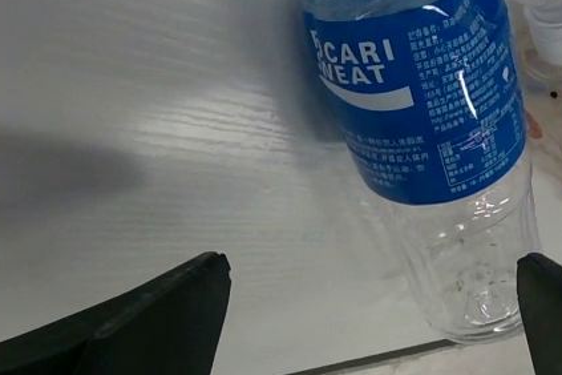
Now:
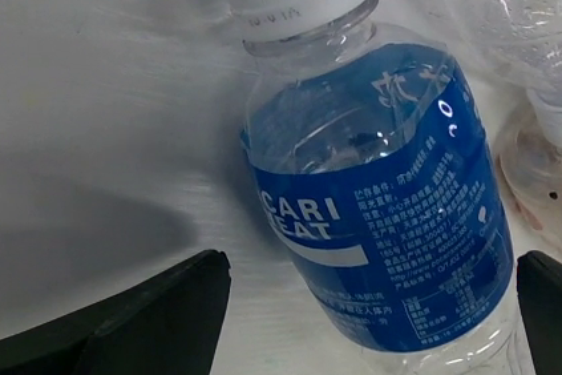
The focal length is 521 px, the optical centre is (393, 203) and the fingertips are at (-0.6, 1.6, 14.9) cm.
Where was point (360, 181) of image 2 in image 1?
[413, 23]
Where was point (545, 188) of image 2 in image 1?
[547, 88]
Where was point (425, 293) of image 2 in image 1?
[458, 139]
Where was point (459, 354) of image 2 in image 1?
[478, 210]
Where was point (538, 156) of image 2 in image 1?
[540, 63]
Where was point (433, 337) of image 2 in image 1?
[461, 185]
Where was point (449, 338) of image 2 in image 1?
[474, 189]
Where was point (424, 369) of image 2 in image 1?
[447, 225]
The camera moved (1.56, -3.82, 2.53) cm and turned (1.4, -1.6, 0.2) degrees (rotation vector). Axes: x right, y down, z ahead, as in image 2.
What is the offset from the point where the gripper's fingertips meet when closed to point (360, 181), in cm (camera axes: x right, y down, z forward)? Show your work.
Match in image 1: (413, 23)
Lens distortion: small
Corrected for the turn = (413, 23) rotated by (-1.4, 1.6, -0.2) degrees = (427, 37)
Shift in y = 37 - 181 = -144 px
Pixels from centre = 37 - 203 = -166 px
Depth = (focal length * move down - pixels from centre * move ahead) / shift = (521 * (-3.82) - (-166) * 2.53) / (-144) = (-1990.22 - (-419.98)) / (-144) = -1570.24 / (-144) = 10.9 cm
Right of the camera = (x - centre x) * depth / focal length = (360 - 393) * 10.9 / 521 = -0.7 cm
Down from the camera = (y - centre y) * depth / focal length = (181 - 203) * 10.9 / 521 = -0.5 cm
Offset = (right, down, depth) - fingertips = (-0.7, -0.5, 10.9) - (-0.6, 1.6, 14.9) = (-0.1, -2.1, -4.0) cm
Between the fingers? no
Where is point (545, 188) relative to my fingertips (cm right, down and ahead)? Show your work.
Match in image 1: (547, 88)
Lens distortion: small
Corrected for the turn = (547, 88) rotated by (-1.4, 1.6, -0.2) degrees = (562, 100)
Shift in y = 100 - 188 = -88 px
Pixels from centre = 100 - 203 = -103 px
Depth = (focal length * move down - pixels from centre * move ahead) / shift = (521 * (-3.82) - (-103) * 2.53) / (-88) = (-1990.22 - (-260.59)) / (-88) = -1729.63 / (-88) = 19.7 cm
Right of the camera = (x - centre x) * depth / focal length = (545 - 393) * 19.7 / 521 = 5.7 cm
Down from the camera = (y - centre y) * depth / focal length = (188 - 203) * 19.7 / 521 = -0.6 cm
Offset = (right, down, depth) - fingertips = (5.7, -0.6, 19.7) - (-0.6, 1.6, 14.9) = (6.3, -2.2, 4.8) cm
Between the fingers? no
